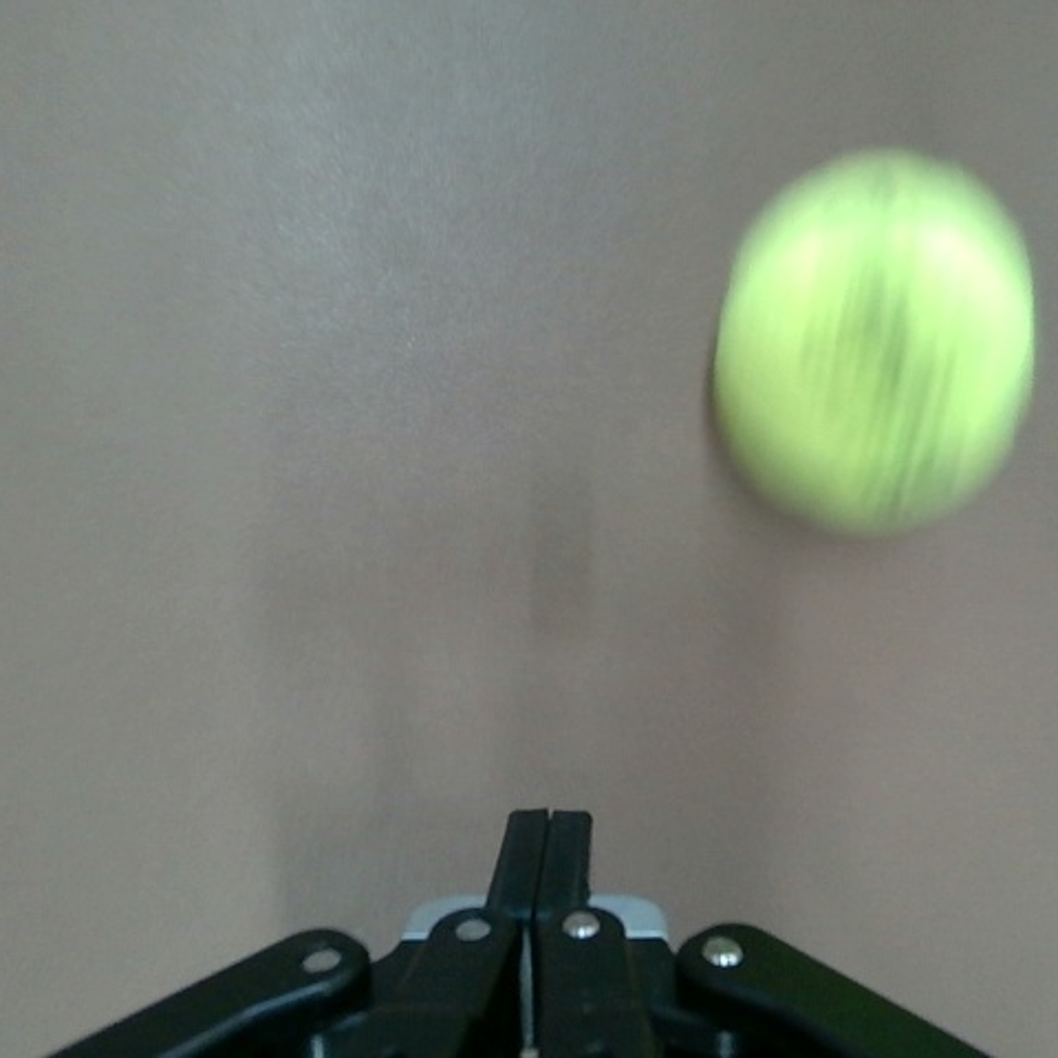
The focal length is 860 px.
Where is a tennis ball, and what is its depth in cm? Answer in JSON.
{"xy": [873, 351], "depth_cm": 19.2}
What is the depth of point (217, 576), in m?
0.208
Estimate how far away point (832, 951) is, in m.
0.243
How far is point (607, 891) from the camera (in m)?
0.230
